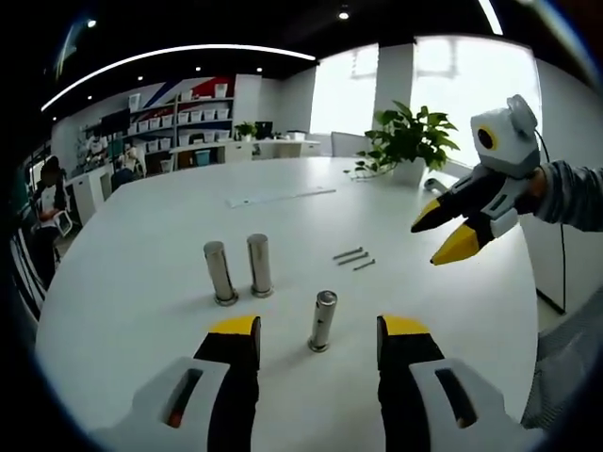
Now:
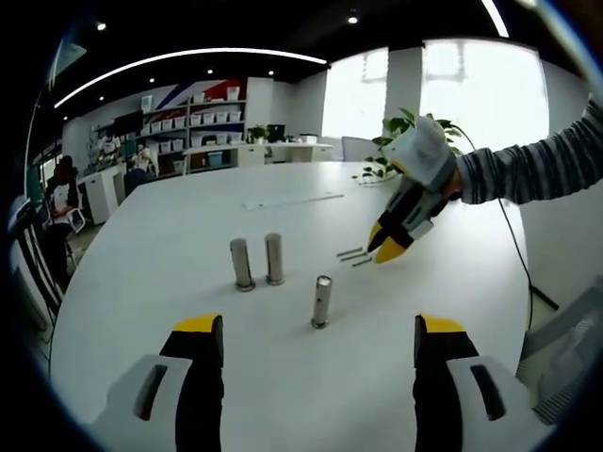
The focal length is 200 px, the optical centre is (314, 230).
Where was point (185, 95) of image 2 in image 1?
[172, 93]
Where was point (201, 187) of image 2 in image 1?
[183, 185]
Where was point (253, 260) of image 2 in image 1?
[234, 267]
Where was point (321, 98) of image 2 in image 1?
[310, 94]
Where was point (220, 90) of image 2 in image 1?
[208, 88]
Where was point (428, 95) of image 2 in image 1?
[419, 91]
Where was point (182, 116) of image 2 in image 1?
[169, 114]
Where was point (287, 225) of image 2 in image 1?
[275, 223]
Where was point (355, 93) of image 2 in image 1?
[344, 89]
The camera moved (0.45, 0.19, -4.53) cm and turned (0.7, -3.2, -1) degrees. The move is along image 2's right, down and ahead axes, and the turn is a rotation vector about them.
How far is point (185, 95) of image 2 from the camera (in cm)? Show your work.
Match in image 1: (172, 93)
Lens distortion: too large to triangulate
Depth by eye ≈ 356.5 cm
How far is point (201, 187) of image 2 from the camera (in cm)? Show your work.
Match in image 1: (183, 185)
Lens distortion: too large to triangulate
Depth by eye ≈ 61.6 cm
